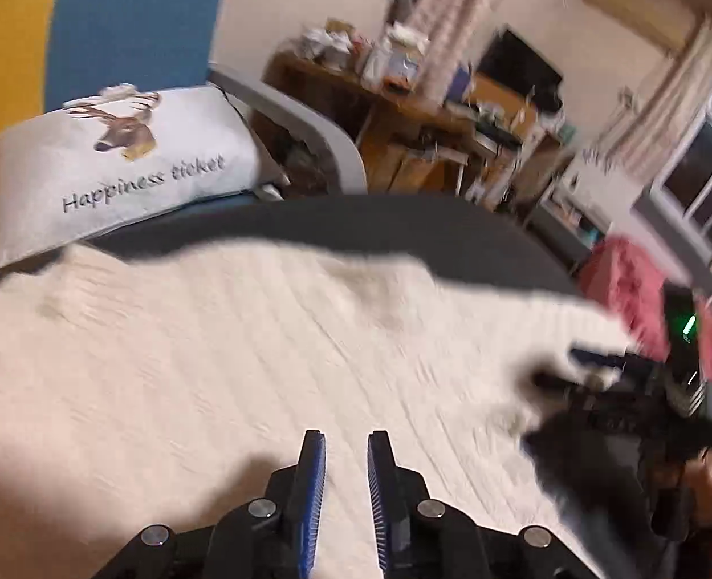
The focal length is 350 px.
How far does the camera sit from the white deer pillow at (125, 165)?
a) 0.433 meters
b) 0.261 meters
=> a
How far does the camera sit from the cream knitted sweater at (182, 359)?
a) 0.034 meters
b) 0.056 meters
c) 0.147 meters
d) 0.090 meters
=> c
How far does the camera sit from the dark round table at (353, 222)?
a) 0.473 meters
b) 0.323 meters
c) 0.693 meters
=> b
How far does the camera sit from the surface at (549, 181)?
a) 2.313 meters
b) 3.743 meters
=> a
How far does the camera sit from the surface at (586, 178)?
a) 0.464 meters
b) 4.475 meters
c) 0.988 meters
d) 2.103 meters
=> d
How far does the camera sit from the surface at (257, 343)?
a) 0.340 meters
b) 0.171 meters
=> b
